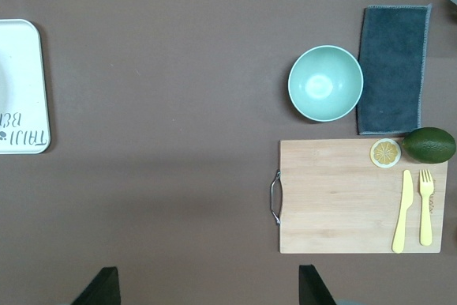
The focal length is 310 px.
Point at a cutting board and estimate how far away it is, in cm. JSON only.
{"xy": [341, 201], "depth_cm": 61.9}
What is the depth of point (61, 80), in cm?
61.5
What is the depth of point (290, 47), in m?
0.59
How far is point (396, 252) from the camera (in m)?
0.62
